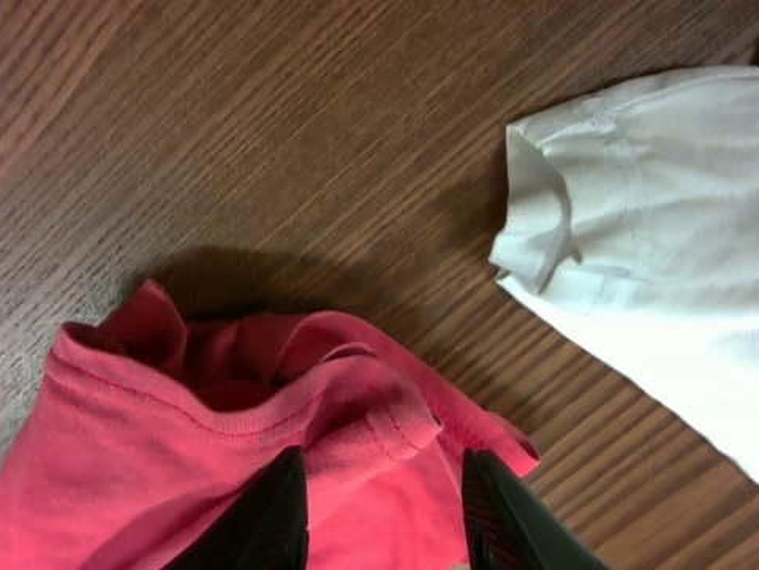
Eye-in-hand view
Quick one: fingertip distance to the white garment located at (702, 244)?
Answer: That's about 11cm.
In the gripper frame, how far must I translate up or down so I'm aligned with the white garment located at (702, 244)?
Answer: It's 2cm up.
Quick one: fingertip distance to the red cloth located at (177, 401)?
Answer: That's about 6cm.
